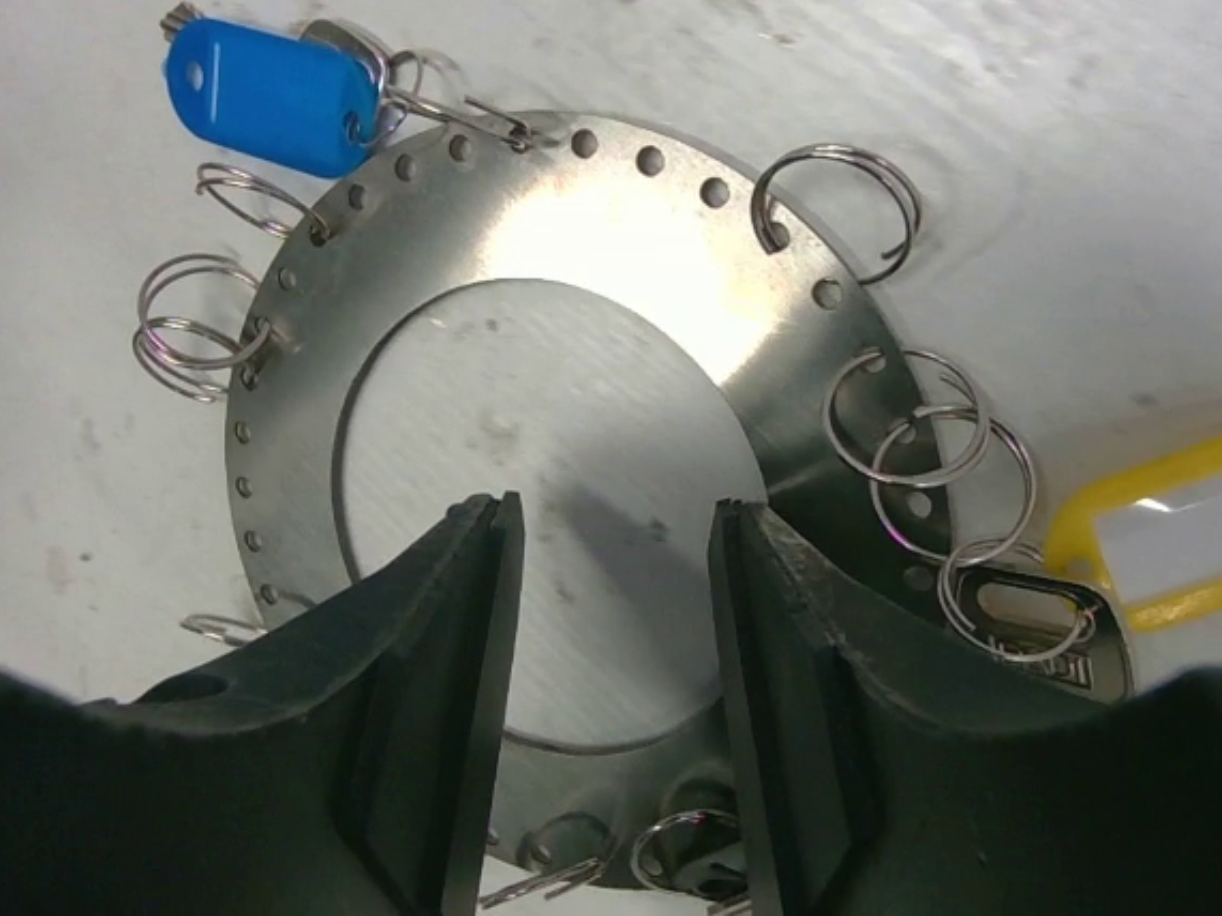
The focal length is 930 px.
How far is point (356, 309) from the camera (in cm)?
16.9
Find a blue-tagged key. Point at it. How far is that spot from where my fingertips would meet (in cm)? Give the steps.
Where the fingertips would meet: pixel (614, 515), depth ≈ 14.9 cm
Blue-tagged key: pixel (270, 93), depth ≈ 15.6 cm
Forward = object depth - fingertip depth = 15.6 - 14.9 = 0.7 cm
Right of the fingertips ≈ -5.8 cm
Down from the fingertips ≈ -7.0 cm
Straight-line distance = √(forward² + right² + down²) = √(0.7² + (-5.8)² + (-7.0)²) = 9.1 cm
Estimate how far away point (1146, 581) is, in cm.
12.6
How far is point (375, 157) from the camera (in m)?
0.16
